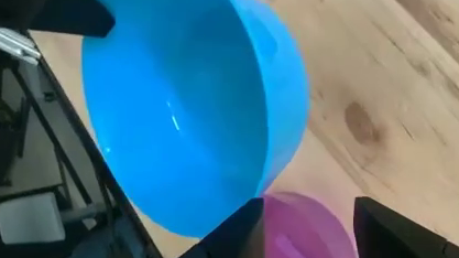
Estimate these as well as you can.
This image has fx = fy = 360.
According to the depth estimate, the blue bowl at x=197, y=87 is 19 cm from the camera.
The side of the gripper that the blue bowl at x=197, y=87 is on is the left.
